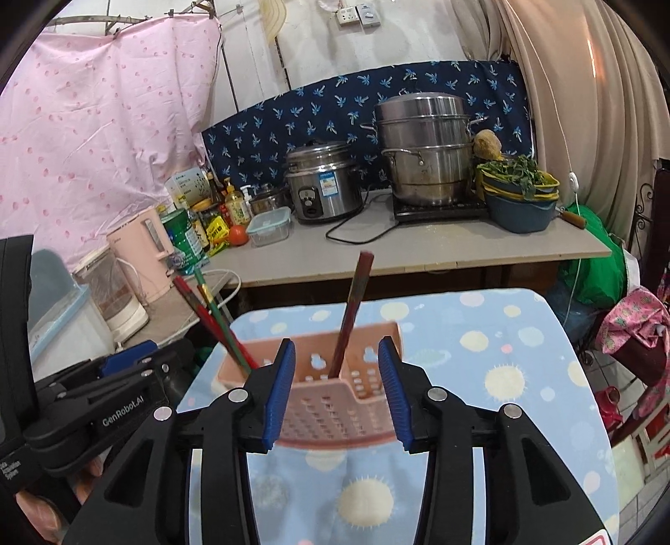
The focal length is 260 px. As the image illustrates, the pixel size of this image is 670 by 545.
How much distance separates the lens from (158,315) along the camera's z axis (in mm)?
544

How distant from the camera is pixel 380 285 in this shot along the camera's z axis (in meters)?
0.610

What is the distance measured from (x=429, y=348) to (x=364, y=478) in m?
0.221

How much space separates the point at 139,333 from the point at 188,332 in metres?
0.149

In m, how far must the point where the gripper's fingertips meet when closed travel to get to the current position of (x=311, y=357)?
0.160

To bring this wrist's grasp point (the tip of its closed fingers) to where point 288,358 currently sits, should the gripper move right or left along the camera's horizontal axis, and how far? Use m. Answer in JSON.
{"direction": "left", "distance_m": 0.022}

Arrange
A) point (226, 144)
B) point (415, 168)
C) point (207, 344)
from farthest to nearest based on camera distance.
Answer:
1. point (226, 144)
2. point (207, 344)
3. point (415, 168)

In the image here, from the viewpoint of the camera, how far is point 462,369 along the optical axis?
0.328 metres

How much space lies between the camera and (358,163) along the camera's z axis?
1012 mm

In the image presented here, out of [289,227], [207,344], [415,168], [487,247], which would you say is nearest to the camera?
[487,247]

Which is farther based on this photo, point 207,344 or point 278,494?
point 207,344

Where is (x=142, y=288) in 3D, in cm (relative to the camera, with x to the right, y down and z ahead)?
(-55.0, 1.8, 58.3)

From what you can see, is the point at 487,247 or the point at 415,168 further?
the point at 415,168

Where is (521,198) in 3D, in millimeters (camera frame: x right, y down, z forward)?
(441, -198, 482)

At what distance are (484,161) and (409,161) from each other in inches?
12.21

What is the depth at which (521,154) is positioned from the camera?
703 millimetres

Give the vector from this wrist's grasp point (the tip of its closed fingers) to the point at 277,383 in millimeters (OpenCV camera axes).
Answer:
(-23, 1, -40)

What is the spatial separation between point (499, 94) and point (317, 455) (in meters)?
1.175

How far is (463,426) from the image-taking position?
61 millimetres

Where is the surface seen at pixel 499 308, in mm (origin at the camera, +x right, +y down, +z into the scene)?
(299, 49, 408)

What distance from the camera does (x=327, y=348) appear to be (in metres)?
0.269

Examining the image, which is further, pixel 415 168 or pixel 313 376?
pixel 415 168

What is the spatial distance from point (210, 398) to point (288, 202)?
83.7 cm

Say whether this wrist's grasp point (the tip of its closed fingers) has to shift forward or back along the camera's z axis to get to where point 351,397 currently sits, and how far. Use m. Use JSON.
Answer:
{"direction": "forward", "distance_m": 0.086}

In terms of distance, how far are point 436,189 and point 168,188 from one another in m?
1.043

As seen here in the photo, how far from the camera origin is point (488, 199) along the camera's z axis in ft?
1.948

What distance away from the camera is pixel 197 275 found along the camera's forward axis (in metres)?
0.247
